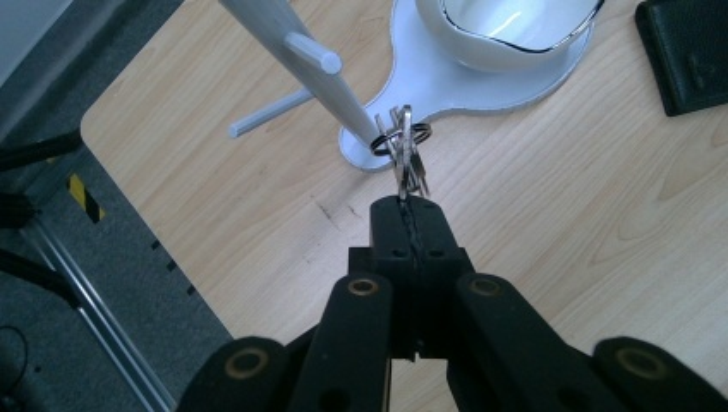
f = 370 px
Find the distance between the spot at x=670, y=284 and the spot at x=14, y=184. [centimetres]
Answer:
162.2
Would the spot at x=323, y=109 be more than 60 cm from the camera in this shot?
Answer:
No
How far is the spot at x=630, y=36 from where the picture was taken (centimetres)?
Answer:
30.4
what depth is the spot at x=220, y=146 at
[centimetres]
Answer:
37.5
